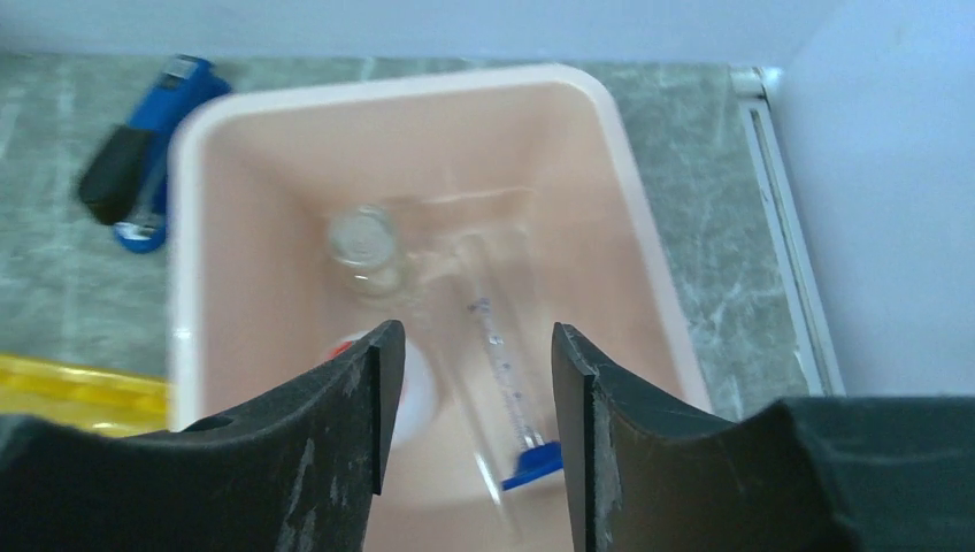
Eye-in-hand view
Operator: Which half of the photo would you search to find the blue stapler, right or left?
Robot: left
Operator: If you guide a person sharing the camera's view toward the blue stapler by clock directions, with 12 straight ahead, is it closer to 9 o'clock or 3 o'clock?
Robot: 9 o'clock
